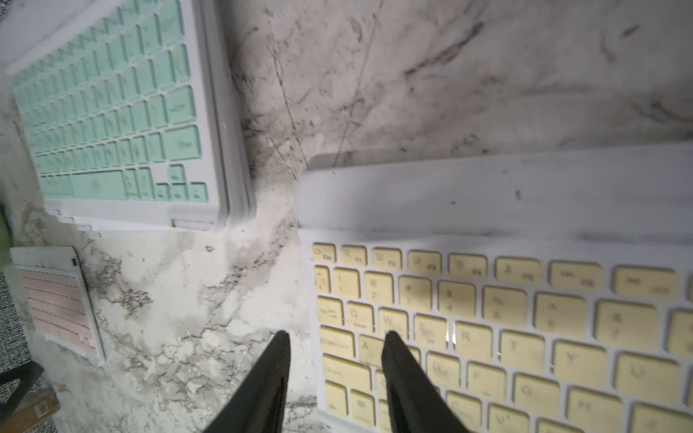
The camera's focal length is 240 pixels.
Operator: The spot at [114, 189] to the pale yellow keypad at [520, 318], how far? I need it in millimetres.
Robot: About 241 millimetres.
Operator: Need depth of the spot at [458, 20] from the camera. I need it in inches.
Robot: About 3.6 inches.
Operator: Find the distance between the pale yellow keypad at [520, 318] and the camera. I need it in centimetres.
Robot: About 9.9 centimetres.
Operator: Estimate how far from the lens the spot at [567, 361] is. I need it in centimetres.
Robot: About 9.4 centimetres.
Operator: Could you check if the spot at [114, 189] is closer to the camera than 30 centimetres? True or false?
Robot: True.
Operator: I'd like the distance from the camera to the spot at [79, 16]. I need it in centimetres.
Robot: About 14.6 centimetres.
